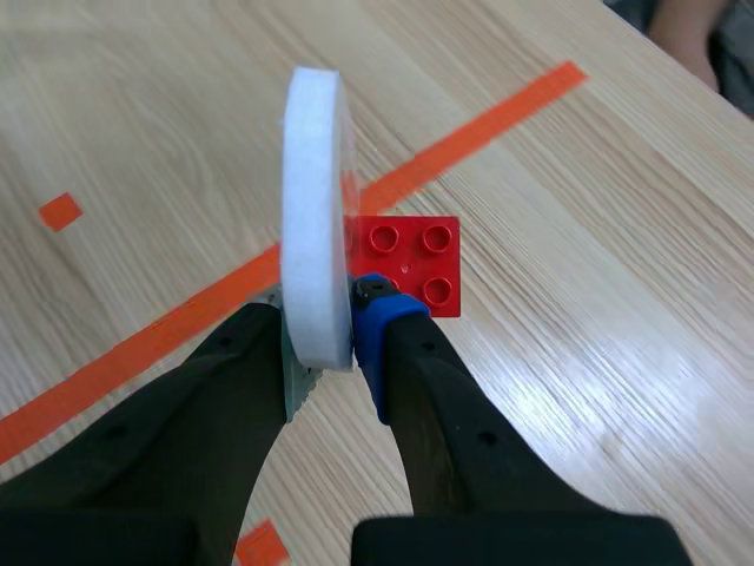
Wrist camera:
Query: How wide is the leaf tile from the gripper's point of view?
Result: 1.3cm, roughly.
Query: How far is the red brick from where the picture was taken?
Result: Its depth is about 15.1cm.
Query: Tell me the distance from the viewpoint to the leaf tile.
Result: Roughly 8.9cm from the viewpoint.
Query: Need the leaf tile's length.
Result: around 6.3cm
